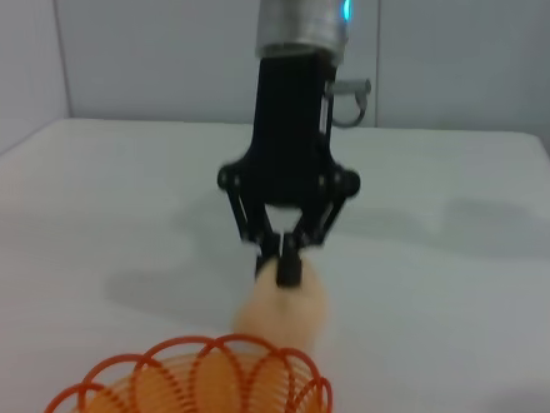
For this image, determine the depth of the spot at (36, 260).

600 mm

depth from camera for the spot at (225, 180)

474 mm

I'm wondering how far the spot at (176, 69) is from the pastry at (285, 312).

513 mm

